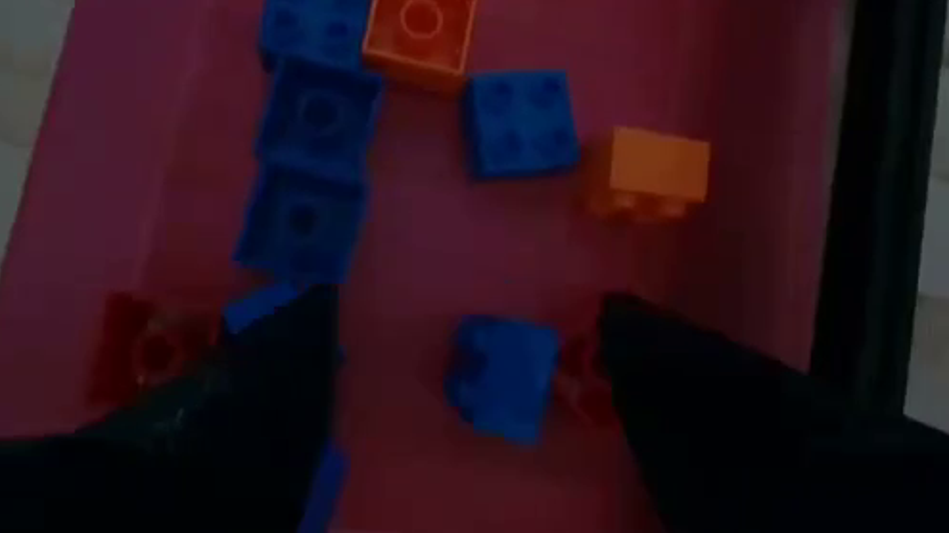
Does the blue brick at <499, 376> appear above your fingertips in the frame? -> No.
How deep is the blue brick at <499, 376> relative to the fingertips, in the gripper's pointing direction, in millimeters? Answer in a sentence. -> Along where the gripper points, the separation between its tips and the blue brick at <499, 376> is 51 mm.
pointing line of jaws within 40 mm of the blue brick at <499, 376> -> No.
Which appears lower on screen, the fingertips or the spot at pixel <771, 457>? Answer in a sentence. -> In the camera image, the spot at pixel <771, 457> appears lower than the fingertips.
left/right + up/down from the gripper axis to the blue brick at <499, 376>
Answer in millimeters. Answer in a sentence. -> To center the blue brick at <499, 376> on the tool axis, the gripper moves 13 mm to the right and 52 mm down.
